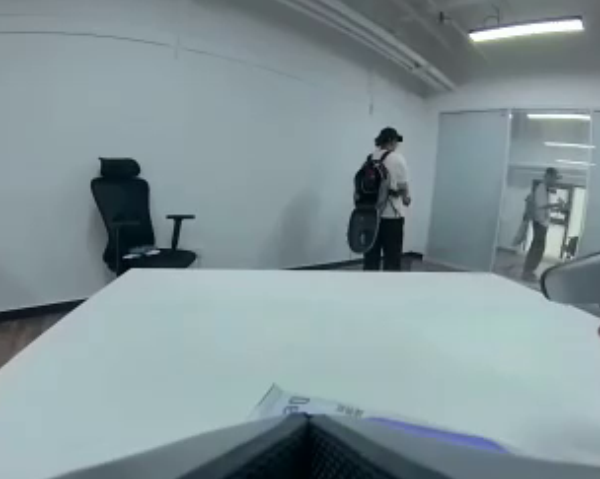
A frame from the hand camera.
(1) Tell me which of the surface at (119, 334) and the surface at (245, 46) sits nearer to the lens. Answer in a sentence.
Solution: Of the surface at (119, 334) and the surface at (245, 46), the lower depth value goes to the surface at (119, 334).
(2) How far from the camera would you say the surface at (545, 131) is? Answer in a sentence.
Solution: The surface at (545, 131) appears at a camera distance of 3.26 meters.
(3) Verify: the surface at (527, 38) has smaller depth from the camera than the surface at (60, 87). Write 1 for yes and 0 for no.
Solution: 0
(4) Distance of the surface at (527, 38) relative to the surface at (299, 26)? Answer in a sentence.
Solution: The straight-line distance between the surface at (299, 26) and the surface at (527, 38) is 3.26 meters.
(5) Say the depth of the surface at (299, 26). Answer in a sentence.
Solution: In this image, the depth of the surface at (299, 26) is roughly 2.89 meters.
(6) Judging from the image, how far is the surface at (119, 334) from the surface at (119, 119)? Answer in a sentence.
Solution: The straight-line distance between the surface at (119, 334) and the surface at (119, 119) is 2.31 meters.
